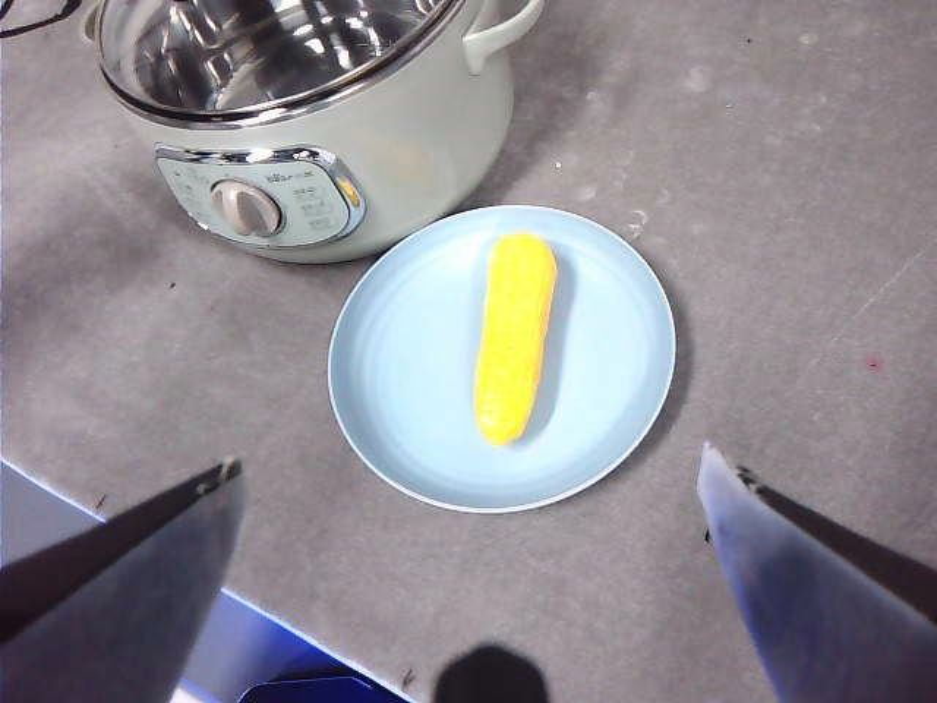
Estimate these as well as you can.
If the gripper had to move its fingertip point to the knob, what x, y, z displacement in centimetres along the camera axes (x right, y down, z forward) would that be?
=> (-13.6, -10.9, 24.4)
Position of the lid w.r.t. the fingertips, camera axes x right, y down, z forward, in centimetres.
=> (-19.0, -22.5, 32.2)
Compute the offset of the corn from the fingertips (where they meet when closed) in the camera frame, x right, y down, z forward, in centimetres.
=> (2.4, -7.5, 24.8)
